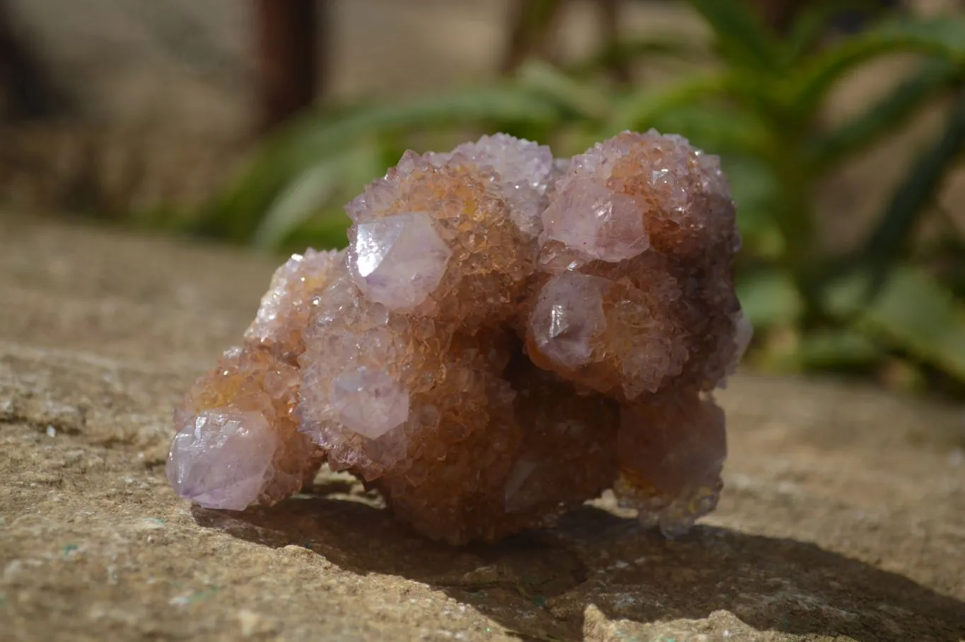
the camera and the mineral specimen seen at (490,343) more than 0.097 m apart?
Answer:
Yes.
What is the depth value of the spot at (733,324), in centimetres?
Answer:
21.8 cm.
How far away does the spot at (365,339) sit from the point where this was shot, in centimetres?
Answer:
20.4 cm.
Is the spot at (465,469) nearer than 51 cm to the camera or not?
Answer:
Yes.
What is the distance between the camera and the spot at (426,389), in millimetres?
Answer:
205 mm.
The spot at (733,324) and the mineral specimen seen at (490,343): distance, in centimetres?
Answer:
3.6 cm.
